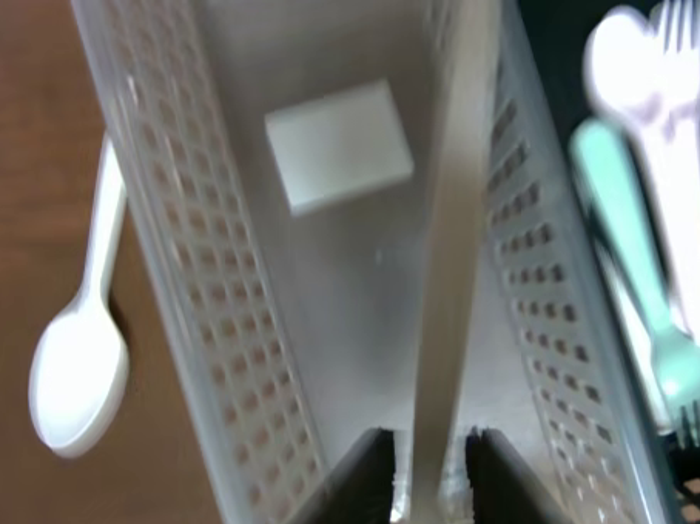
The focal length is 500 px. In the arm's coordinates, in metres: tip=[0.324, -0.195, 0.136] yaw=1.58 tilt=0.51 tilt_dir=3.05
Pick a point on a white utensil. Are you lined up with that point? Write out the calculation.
White utensil: at (77, 379)
Where the gripper would land: (407, 365)
Error right in the image ~ -0.154 m
Error up in the image ~ -0.009 m
Image right, in the arm's axes = (cos(yaw), sin(yaw)) = (cos(1.58), sin(1.58)) = (-0.009, 1.000)
Image up, in the arm's axes = (-sin(yaw), cos(yaw)) = (-1.000, -0.009)
Move = error right * image right + error up * image up = -0.154 * (-0.009, 1.000) + (-0.009) * (-1.000, -0.009) = (0.010, -0.154) m
New position = tip + move = (0.324, -0.195) + (0.010, -0.154) = (0.334, -0.349) m
Length of the move = sqrt(0.010**2 + (-0.154)**2) = 0.154 m
Lined up (within 0.02 m)? 0.154 >= 0.02, so no
